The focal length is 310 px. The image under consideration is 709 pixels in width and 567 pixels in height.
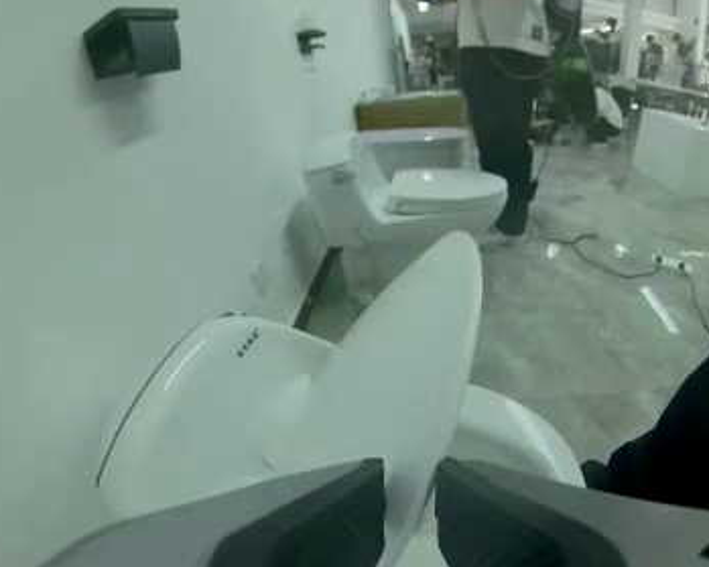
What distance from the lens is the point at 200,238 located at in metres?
0.757

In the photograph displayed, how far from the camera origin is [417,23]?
398.9cm

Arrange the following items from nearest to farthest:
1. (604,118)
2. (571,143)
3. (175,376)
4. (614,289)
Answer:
(175,376) < (614,289) < (604,118) < (571,143)

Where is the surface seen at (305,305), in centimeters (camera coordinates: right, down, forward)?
(-20.6, 9.3, 130.0)

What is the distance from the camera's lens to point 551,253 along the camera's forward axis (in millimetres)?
1346

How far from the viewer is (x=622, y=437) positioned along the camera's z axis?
60.7cm

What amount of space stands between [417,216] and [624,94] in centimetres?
424.4

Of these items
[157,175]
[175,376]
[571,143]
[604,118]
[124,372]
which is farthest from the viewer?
[571,143]

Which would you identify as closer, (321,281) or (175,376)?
(175,376)

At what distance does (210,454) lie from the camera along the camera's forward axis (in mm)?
353

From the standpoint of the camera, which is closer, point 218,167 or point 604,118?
point 218,167

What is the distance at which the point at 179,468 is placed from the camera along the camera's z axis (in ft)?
1.024

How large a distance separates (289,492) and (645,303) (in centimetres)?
149.7

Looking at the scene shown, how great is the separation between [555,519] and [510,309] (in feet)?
3.954

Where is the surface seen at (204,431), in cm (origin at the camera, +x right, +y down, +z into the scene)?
(-19.7, 18.5, 35.6)

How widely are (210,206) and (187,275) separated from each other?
20.2 centimetres

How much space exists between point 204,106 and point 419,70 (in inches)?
186.56

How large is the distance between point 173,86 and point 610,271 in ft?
5.742

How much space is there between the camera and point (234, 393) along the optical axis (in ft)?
1.340

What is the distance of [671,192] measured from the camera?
5.513 ft

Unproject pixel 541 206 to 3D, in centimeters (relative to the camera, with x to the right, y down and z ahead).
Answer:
(119.9, -52.9, 176.3)

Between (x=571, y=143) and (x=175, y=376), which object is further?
(x=571, y=143)

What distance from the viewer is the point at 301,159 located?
134.3cm
